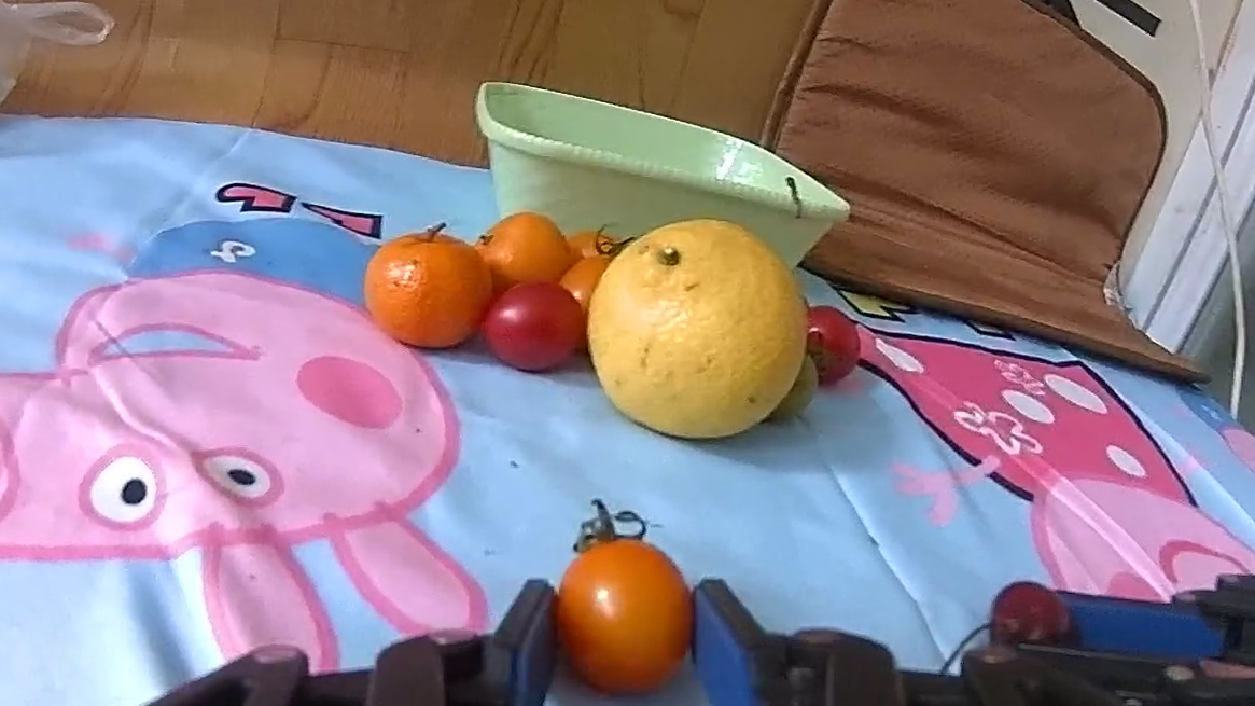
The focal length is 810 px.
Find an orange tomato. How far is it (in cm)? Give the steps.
Pixel: (624, 619)
Endpoints: (624, 539), (624, 695)
Span in pixels = 695 - 539 = 156 px
Real span: about 3.0 cm
Distance from the camera = focal length * real span / span in pixels = 810 * 3.0 / 156 = 15.6 cm
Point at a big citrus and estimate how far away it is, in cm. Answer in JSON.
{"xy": [697, 326], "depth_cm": 21.3}
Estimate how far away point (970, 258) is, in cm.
55.1
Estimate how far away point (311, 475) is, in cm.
18.1
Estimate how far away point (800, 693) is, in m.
0.106
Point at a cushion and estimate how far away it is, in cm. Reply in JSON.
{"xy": [972, 148], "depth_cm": 53.5}
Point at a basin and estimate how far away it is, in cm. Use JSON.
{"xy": [649, 180], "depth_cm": 31.0}
